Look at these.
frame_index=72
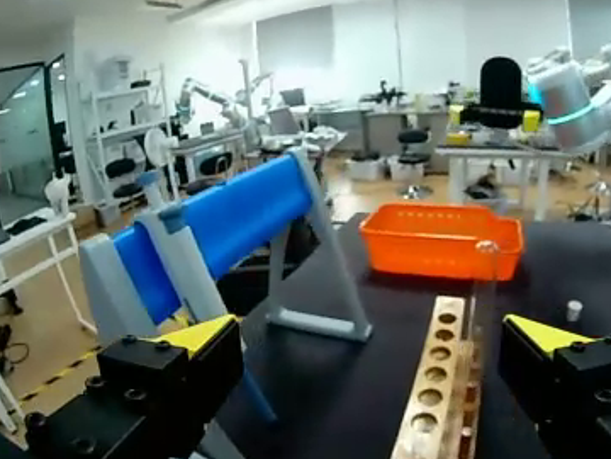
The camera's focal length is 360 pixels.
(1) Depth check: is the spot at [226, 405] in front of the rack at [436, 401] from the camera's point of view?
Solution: no
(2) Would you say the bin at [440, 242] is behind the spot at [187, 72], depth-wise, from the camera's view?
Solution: no
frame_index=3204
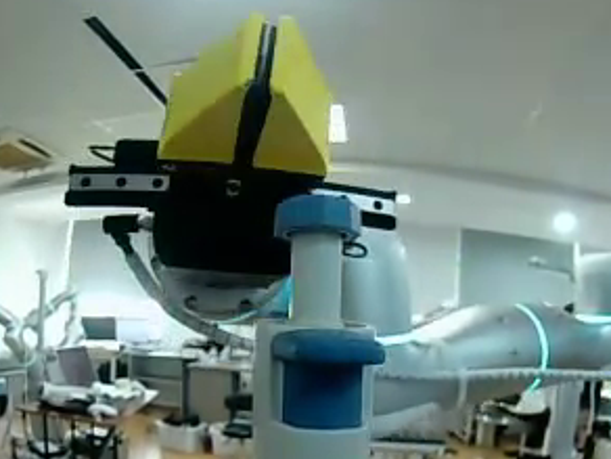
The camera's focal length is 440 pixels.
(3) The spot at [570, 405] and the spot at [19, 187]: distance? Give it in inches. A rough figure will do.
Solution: 203 in
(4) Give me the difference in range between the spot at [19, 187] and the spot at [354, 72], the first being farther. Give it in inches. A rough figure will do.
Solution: 61 in
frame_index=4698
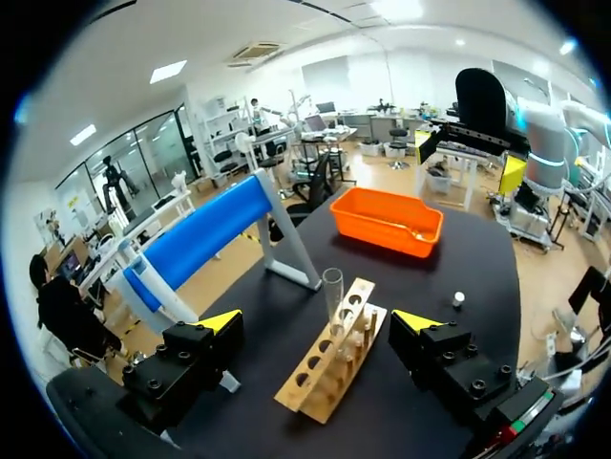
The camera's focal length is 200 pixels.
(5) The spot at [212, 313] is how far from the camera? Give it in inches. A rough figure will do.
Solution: 17 in
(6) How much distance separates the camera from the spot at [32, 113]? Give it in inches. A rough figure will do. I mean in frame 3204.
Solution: 111 in
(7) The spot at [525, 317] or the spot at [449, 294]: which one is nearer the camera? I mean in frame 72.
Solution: the spot at [525, 317]
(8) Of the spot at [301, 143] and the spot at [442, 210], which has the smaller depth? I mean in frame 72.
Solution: the spot at [442, 210]
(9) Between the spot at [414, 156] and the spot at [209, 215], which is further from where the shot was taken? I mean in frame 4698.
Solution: the spot at [414, 156]
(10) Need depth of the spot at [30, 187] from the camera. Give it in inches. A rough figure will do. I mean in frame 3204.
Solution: 160 in
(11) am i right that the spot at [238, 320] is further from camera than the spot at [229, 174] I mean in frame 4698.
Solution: no
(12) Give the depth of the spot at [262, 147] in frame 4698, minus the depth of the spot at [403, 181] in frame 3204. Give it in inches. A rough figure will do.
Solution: -47 in
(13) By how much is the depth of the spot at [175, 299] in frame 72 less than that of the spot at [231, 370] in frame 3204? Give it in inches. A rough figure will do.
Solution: 140 in
